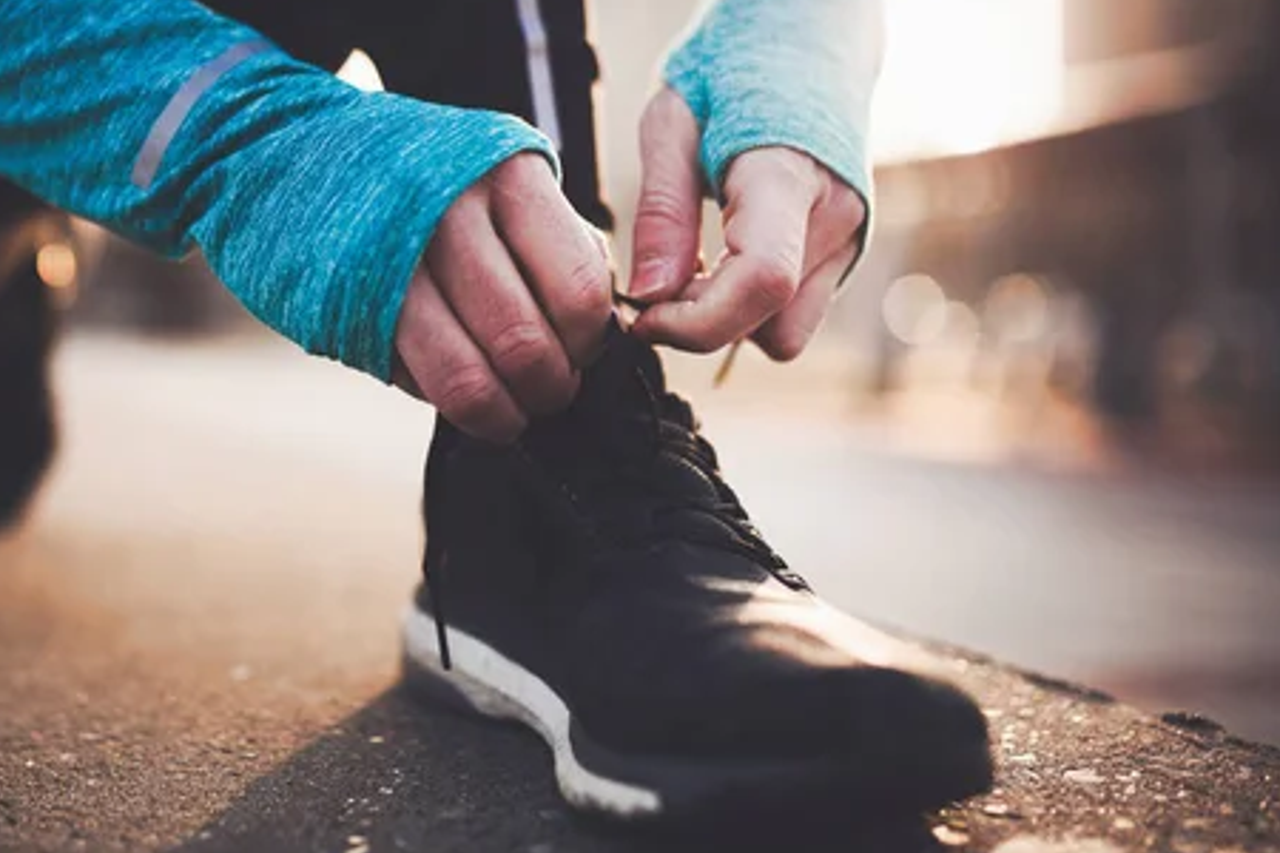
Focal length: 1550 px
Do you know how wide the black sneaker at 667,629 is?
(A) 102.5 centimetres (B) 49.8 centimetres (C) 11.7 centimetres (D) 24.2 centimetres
(C) 11.7 centimetres
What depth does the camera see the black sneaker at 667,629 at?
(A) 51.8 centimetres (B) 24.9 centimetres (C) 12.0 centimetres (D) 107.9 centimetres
(A) 51.8 centimetres
